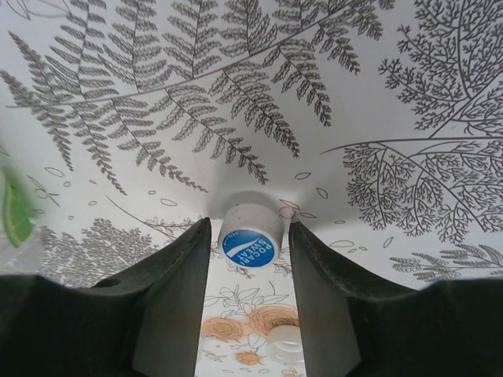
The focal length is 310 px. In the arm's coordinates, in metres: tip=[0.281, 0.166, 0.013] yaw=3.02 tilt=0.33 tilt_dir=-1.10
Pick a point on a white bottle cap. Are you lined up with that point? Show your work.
White bottle cap: pixel (250, 237)
Going straight down, the gripper lands at: (249, 226)
Gap right in the picture ≈ 0.003 m
Gap up in the picture ≈ 0.005 m (measured in the arm's xy plane; from this camera angle, the point appears below the landing spot)
Picture right, in the arm's axes = (cos(yaw), sin(yaw)) = (cos(3.02), sin(3.02)) = (-0.993, 0.121)
Picture up, in the arm's axes = (-sin(yaw), cos(yaw)) = (-0.121, -0.993)
Move = gap right × picture right + gap up × picture up = 0.003 × (-0.993, 0.121) + 0.005 × (-0.121, -0.993) = (-0.004, -0.005) m
Target = tip + move = (0.281, 0.166) + (-0.004, -0.005) = (0.277, 0.161) m
Length of the move = √((-0.004)² + (-0.005)²) = 0.006 m
Lined up (within 0.02 m)? 0.006 < 0.02, so yes
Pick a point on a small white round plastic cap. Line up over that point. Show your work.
Small white round plastic cap: pixel (284, 338)
Going straight down, the gripper lands at: (249, 226)
Gap right in the picture ≈ 0.022 m
Gap up in the picture ≈ -0.089 m
Picture right, in the arm's axes = (cos(yaw), sin(yaw)) = (cos(3.02), sin(3.02)) = (-0.993, 0.121)
Picture up, in the arm's axes = (-sin(yaw), cos(yaw)) = (-0.121, -0.993)
Move = gap right × picture right + gap up × picture up = 0.022 × (-0.993, 0.121) + (-0.089) × (-0.121, -0.993) = (-0.011, 0.091) m
Target = tip + move = (0.281, 0.166) + (-0.011, 0.091) = (0.270, 0.257) m
Length of the move = √((-0.011)² + 0.091²) = 0.092 m
Lined up before moving (within 0.02 m)? 0.092 ≥ 0.02, so no
